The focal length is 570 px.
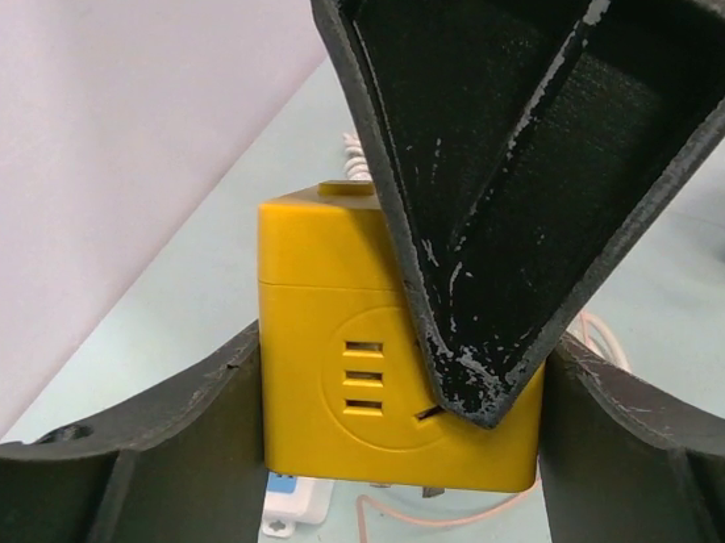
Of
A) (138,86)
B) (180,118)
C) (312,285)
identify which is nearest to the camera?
(312,285)

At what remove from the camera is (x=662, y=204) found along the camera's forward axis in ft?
0.264

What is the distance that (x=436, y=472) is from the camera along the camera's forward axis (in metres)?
0.116

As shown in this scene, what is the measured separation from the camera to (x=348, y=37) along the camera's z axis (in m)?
0.086

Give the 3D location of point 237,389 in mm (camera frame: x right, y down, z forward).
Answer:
(-22, 21, 103)

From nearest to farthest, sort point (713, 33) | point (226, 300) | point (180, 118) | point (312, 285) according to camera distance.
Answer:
point (713, 33) → point (312, 285) → point (226, 300) → point (180, 118)

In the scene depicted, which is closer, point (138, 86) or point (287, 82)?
point (138, 86)

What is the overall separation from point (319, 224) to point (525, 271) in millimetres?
40

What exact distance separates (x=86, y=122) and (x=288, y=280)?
60.2 centimetres

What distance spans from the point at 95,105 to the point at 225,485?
624mm

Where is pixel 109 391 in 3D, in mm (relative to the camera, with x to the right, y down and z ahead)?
(-259, 124, 613)

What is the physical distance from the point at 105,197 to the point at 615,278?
547 mm

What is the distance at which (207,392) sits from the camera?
0.310 feet

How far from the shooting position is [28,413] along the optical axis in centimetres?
66.6

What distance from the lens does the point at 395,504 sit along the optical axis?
1.263ft

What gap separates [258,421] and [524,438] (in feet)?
0.175

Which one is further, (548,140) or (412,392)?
(412,392)

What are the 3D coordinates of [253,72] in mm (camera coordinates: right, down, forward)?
(-136, -251, 723)

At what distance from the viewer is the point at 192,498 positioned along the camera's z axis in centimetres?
8.3

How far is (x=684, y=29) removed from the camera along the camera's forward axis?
2.82 inches

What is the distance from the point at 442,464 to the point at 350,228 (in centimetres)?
5.2

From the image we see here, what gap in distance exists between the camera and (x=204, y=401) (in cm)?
9.1

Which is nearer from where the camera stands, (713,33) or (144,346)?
(713,33)
